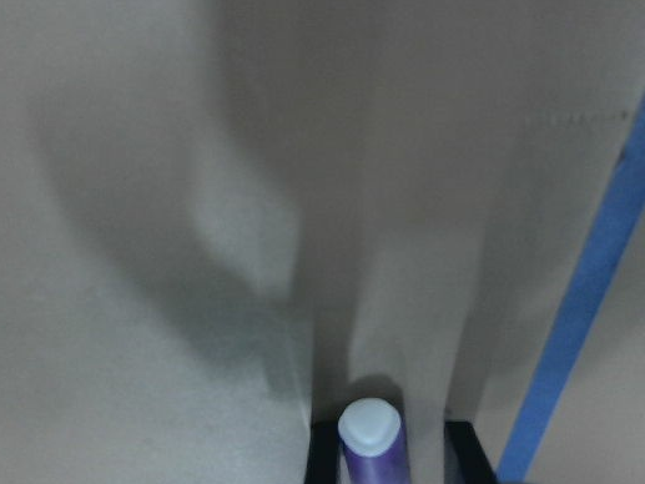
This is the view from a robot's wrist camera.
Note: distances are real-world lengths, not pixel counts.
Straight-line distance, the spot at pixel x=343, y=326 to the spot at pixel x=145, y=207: 0.050 m.
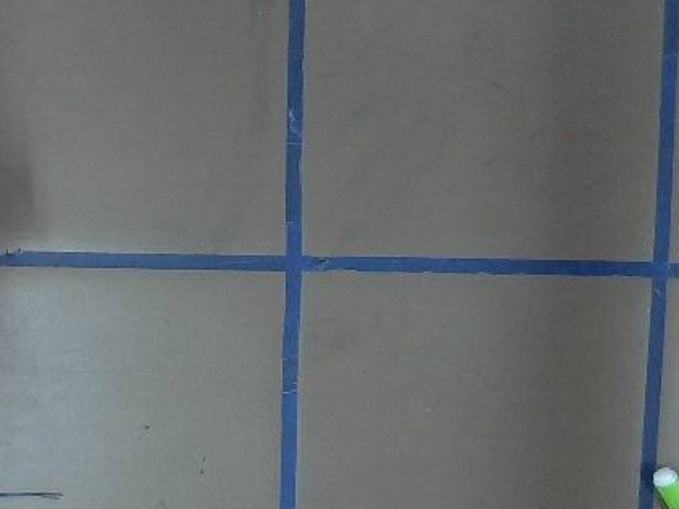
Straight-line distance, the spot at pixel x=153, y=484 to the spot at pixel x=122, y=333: 0.103 m.
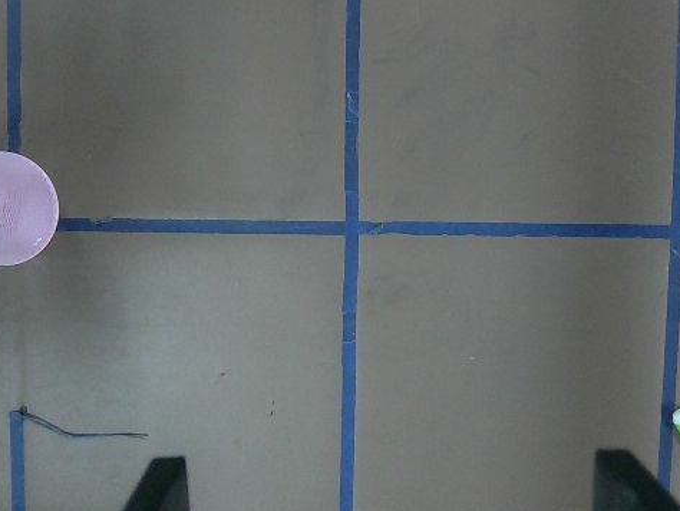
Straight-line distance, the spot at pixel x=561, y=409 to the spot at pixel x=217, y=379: 0.257 m.
